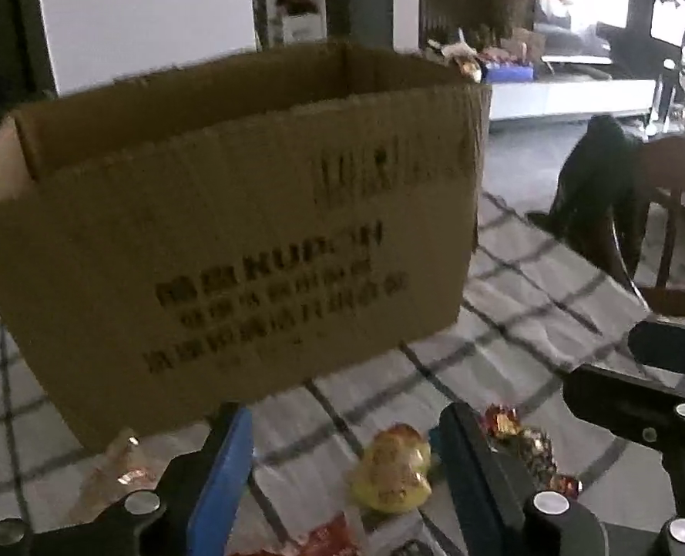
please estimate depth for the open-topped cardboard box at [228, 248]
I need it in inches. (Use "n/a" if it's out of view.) 7.2 inches.
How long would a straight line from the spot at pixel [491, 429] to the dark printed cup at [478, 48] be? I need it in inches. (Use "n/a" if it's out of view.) n/a
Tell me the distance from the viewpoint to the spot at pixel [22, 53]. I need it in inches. 40.0 inches.
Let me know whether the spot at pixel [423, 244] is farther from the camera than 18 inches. No.
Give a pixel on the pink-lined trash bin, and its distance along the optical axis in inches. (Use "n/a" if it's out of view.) n/a
